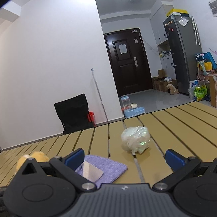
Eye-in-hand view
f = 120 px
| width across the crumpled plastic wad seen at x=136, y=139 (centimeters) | 6.3 |
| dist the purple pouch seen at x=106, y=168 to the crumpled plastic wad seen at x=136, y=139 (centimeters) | 8.7 |
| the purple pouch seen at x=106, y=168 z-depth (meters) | 0.243 |
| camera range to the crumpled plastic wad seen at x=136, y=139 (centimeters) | 25.8 |
